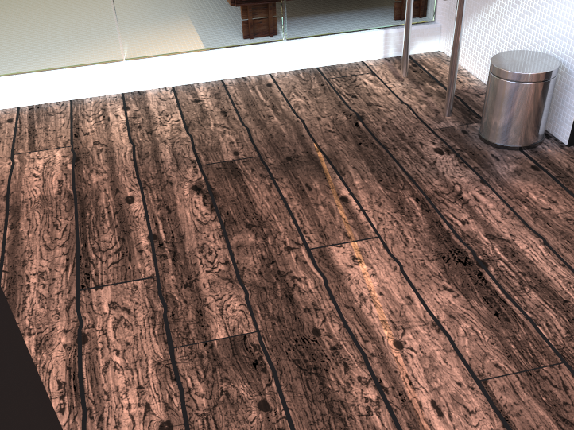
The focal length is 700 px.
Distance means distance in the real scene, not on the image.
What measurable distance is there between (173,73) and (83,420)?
6.00 ft

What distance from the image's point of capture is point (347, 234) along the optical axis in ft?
6.69

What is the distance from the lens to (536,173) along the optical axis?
229 centimetres

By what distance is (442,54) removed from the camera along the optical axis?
3221 millimetres

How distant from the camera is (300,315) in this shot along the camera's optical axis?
5.74 ft

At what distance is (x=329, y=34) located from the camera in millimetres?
3130

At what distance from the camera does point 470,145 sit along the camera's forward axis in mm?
2467

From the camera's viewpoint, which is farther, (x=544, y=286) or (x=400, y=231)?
(x=400, y=231)

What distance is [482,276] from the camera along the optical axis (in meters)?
1.85

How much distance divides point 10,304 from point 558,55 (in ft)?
6.21

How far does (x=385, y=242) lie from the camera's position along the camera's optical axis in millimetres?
1999

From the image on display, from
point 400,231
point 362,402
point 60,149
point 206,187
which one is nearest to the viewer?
point 362,402

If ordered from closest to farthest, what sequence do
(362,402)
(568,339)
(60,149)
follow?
(362,402), (568,339), (60,149)

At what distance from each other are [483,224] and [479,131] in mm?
577

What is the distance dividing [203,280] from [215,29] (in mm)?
1440

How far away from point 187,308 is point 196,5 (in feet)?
5.10

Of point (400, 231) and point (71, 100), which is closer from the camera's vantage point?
point (400, 231)

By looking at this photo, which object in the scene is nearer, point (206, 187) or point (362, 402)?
point (362, 402)

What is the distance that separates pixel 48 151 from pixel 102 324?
104 cm

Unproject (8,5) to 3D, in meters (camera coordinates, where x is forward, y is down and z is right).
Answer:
(2.71, -0.80, -1.06)

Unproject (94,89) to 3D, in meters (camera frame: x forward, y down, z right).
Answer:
(2.95, -0.52, -0.80)

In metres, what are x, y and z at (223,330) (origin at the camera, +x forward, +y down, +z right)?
(1.72, 0.28, -0.16)

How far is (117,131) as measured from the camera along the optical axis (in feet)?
8.78
